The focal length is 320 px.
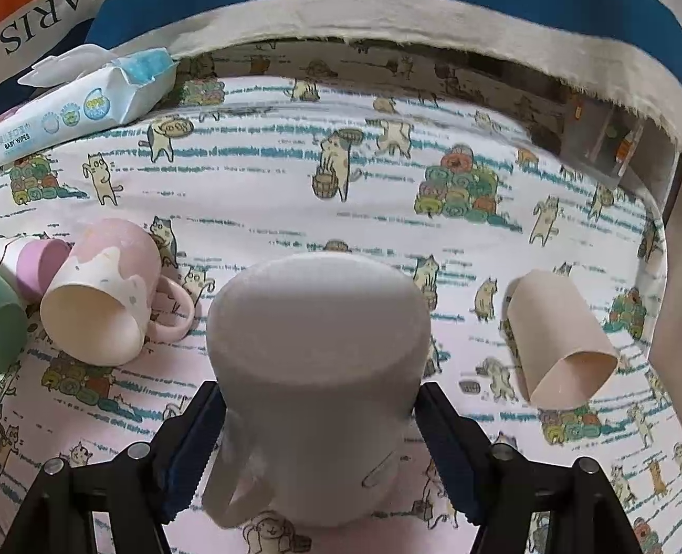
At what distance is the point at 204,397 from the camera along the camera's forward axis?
3.50 inches

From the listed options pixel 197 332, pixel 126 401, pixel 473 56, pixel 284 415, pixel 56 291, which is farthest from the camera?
pixel 473 56

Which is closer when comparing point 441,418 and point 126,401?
point 441,418

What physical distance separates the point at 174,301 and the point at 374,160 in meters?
0.204

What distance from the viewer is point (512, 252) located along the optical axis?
277 millimetres

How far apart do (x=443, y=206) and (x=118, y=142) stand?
0.269 meters

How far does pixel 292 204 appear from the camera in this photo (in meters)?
0.243

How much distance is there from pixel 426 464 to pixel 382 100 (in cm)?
30.4

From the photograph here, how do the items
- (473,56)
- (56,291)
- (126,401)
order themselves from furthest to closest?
(473,56) → (126,401) → (56,291)

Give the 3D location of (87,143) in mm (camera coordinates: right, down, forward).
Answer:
(-208, -118, 191)

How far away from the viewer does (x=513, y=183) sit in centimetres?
23.6

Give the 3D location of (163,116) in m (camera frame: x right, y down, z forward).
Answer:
(-0.138, -0.131, 0.205)

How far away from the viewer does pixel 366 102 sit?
270mm

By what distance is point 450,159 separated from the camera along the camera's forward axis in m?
0.225

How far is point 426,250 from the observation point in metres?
0.276

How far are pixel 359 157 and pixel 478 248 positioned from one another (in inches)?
5.33

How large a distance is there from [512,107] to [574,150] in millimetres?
134

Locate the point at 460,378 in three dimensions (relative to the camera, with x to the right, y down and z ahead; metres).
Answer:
(0.093, 0.076, 0.227)

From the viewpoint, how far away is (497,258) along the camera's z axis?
0.918ft

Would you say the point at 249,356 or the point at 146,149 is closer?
the point at 249,356

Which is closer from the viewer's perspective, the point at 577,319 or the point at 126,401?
the point at 126,401

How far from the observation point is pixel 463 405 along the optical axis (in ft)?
0.675

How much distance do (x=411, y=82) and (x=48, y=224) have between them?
17.01 inches
